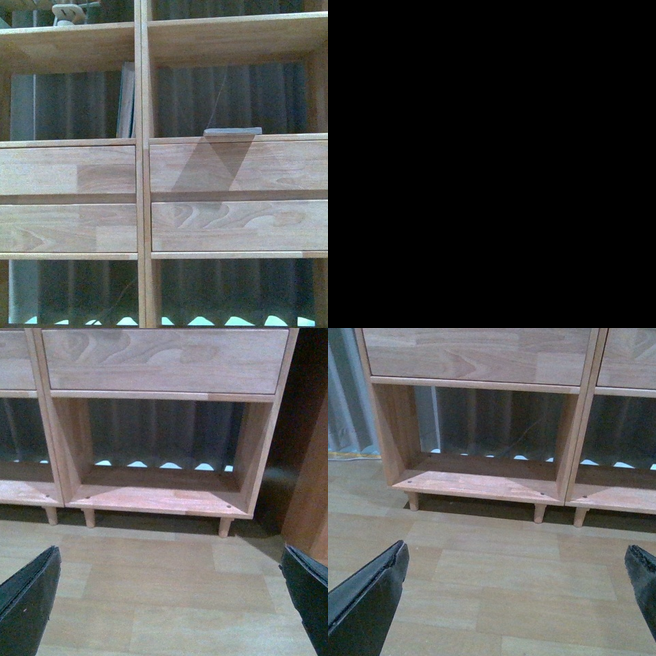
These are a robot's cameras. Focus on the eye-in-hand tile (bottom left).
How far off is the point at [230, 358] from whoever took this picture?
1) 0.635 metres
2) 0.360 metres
1) 0.635 metres
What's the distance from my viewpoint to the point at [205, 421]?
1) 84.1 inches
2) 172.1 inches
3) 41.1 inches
3) 41.1 inches
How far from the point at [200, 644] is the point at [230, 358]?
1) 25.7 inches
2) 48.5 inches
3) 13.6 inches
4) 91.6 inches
1) 25.7 inches
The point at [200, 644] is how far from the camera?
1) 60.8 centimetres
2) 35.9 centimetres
1) 60.8 centimetres
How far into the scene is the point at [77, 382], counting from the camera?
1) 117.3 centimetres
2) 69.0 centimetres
2) 69.0 centimetres
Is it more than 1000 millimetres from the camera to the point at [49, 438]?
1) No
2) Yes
1) No
